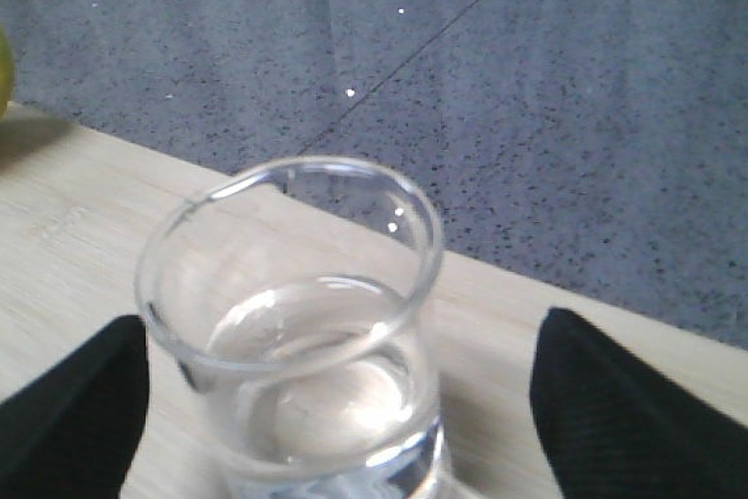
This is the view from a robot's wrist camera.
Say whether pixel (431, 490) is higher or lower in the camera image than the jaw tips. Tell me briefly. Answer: In the camera image, pixel (431, 490) appears lower than the jaw tips.
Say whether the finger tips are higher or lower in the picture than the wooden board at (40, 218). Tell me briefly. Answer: In the picture, the finger tips appear lower than the wooden board at (40, 218).
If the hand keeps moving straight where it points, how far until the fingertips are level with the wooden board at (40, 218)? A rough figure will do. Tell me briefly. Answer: Close to 4 inches.
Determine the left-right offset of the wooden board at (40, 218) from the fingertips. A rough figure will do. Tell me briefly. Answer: 4 inches to the left, roughly.
